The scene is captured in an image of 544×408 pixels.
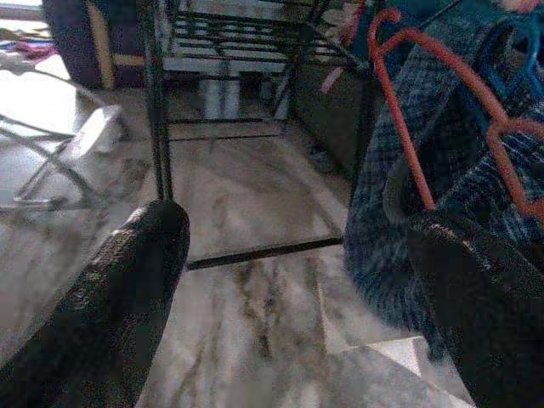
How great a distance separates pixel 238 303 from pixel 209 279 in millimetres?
105

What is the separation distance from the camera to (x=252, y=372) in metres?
0.782

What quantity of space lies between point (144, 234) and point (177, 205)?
2.2cm

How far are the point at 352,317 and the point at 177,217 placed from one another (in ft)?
3.073

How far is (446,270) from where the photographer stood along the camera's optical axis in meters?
0.082

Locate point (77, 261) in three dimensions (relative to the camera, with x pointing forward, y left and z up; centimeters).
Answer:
(90.1, 52.2, -15.4)

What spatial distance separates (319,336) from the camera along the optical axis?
0.881 metres

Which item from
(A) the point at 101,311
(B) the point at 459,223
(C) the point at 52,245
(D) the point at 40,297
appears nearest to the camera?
(A) the point at 101,311

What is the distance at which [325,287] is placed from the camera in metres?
0.994

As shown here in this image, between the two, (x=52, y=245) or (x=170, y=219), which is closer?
(x=170, y=219)

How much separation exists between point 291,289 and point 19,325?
0.647 metres

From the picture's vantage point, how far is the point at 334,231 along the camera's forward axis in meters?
1.163

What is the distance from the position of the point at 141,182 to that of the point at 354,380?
0.876 meters

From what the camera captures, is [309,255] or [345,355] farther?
[309,255]

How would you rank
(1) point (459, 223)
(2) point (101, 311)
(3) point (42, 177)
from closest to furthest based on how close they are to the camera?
(2) point (101, 311) → (1) point (459, 223) → (3) point (42, 177)

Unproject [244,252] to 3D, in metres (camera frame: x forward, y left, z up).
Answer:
(1.020, 0.093, -0.145)

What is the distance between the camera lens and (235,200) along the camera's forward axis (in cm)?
117.9

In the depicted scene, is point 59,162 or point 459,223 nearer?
point 459,223

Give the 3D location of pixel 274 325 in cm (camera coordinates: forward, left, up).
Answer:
(87.8, 0.3, -31.2)

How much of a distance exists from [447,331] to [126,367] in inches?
2.83

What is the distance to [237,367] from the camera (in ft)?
2.571

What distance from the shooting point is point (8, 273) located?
2.762 ft

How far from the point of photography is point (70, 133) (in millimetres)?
1254
